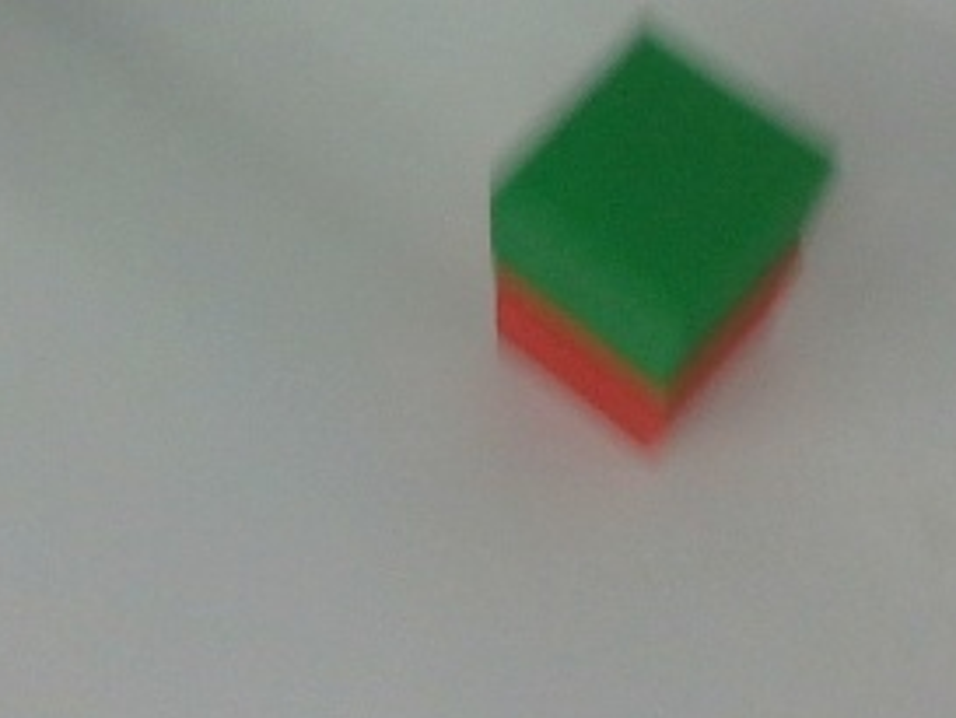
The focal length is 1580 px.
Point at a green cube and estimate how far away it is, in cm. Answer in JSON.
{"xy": [660, 197], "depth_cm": 30.6}
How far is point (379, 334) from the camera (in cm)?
40.6
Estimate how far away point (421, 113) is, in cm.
42.9
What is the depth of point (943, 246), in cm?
40.8
